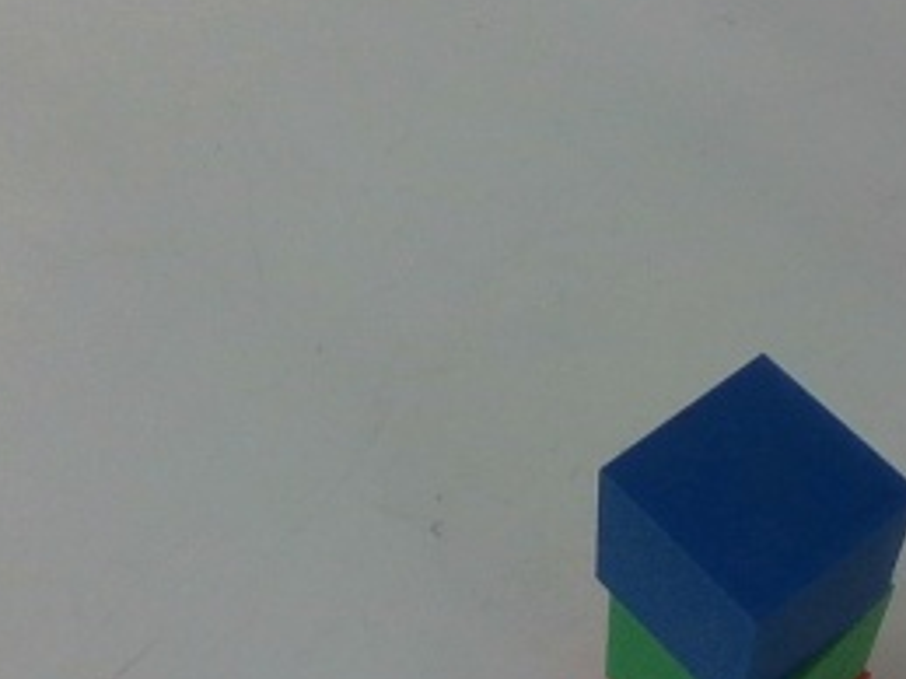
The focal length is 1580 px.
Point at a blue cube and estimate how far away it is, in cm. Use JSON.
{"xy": [757, 509], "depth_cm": 33.8}
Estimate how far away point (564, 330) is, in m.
0.55
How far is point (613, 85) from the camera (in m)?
0.61
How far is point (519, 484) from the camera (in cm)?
51.3
